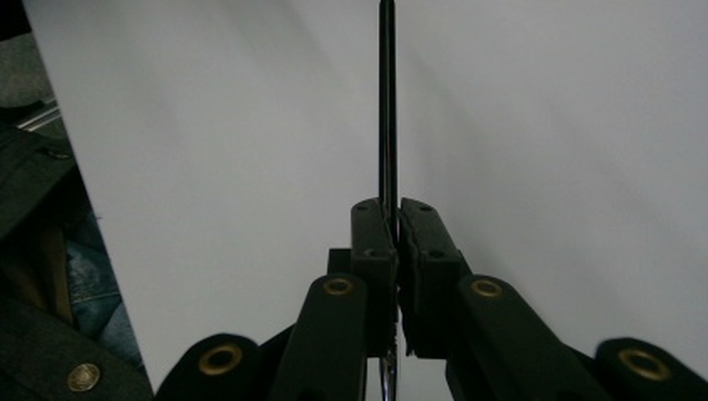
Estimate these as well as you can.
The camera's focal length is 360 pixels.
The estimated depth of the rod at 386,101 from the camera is 98 millimeters.
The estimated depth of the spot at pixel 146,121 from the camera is 210 millimeters.
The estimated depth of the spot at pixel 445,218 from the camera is 165 millimeters.
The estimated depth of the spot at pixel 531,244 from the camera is 155 millimeters.
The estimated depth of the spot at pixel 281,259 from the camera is 169 millimeters.
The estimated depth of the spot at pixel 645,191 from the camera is 156 millimeters.
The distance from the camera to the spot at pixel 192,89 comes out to 213 millimeters.
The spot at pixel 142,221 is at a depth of 187 millimeters.
